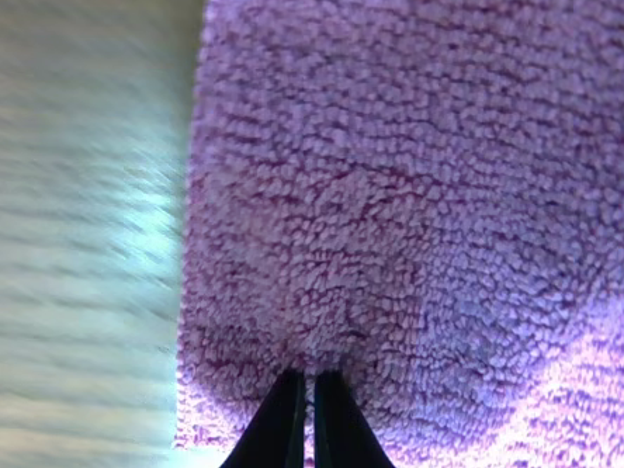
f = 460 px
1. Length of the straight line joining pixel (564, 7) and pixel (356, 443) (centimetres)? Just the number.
6.8
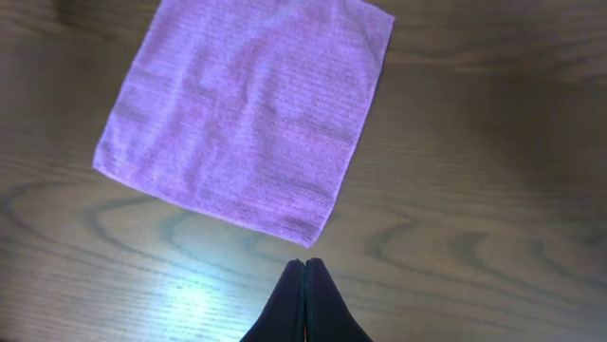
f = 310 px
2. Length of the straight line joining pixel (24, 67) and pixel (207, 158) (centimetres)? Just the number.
27.0
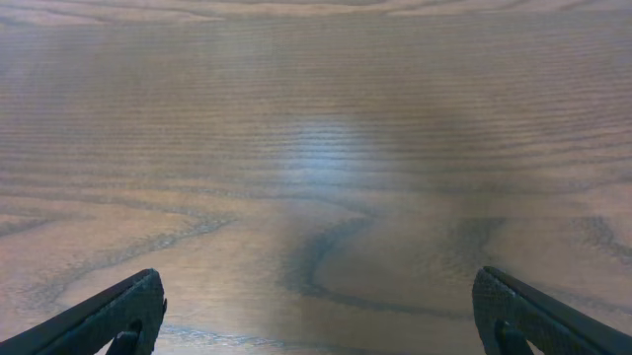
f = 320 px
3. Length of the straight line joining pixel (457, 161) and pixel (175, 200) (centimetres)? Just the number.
17.9
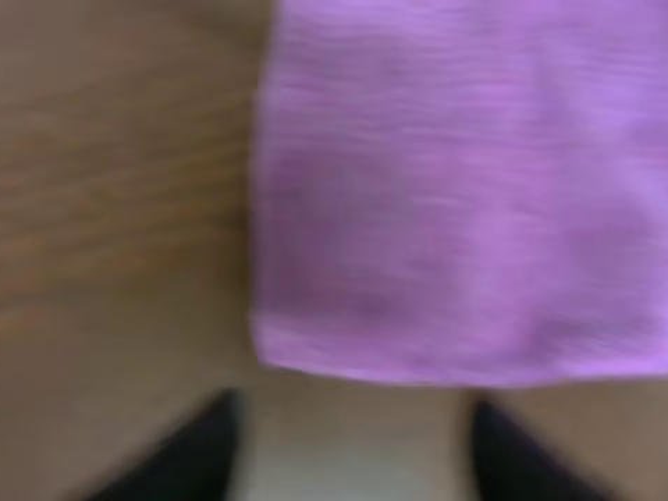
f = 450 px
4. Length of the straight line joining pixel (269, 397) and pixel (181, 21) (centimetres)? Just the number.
19.9
